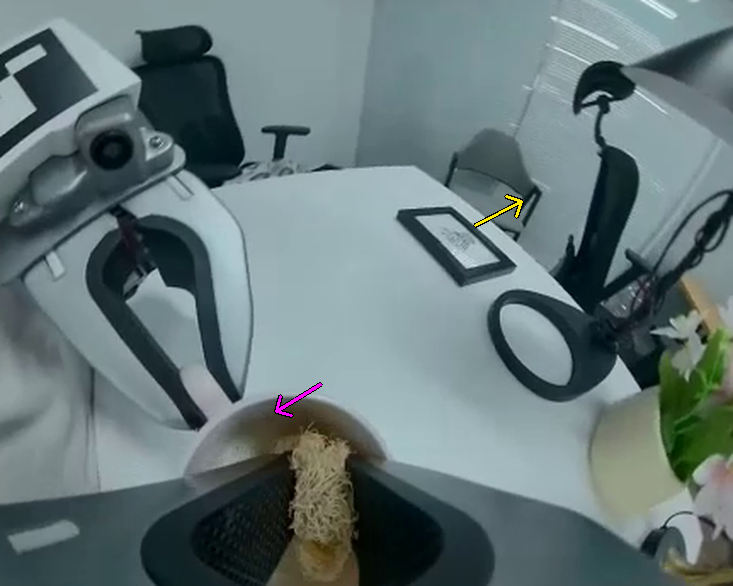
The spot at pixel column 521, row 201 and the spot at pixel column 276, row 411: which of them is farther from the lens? spot at pixel column 521, row 201
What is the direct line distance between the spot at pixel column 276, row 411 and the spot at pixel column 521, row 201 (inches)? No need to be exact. 71
